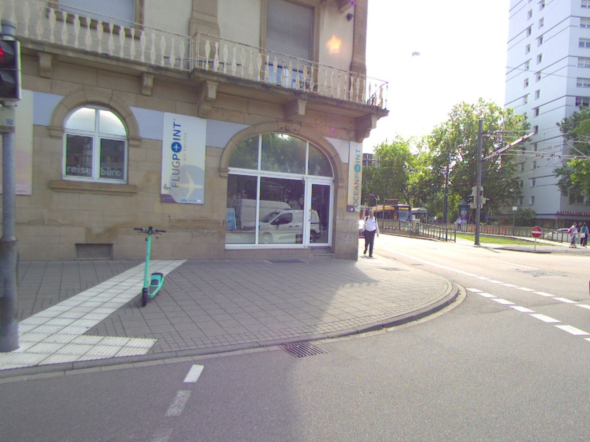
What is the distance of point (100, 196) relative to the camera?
10095mm

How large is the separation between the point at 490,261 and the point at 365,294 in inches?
388

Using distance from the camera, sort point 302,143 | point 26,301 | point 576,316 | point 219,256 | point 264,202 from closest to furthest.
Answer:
point 26,301, point 576,316, point 219,256, point 302,143, point 264,202

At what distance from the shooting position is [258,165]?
1226 centimetres

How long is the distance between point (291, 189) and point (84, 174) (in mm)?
12840

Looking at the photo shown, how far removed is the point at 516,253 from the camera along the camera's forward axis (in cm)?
1872

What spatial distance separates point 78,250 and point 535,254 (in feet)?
59.6

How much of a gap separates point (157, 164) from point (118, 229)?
1832 millimetres

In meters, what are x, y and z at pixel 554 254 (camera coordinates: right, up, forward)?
(12.05, -1.47, 18.55)

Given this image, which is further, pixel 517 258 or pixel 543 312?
pixel 517 258

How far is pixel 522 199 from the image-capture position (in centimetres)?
6752

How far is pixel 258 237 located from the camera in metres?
12.6

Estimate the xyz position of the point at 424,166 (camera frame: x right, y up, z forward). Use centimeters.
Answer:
(2282, 930, 7155)

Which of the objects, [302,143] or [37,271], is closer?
[37,271]

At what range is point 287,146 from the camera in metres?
12.6

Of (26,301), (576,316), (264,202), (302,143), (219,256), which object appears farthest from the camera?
(264,202)

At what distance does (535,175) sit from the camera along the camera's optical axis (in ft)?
210

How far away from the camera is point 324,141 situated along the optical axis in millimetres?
12989

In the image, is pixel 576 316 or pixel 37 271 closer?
pixel 576 316

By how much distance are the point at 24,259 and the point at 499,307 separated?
9.73 m

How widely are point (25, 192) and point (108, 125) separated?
2325 millimetres

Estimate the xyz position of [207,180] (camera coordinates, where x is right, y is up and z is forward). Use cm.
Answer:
(-235, 104, 1127)

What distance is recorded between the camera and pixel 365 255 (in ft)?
49.8
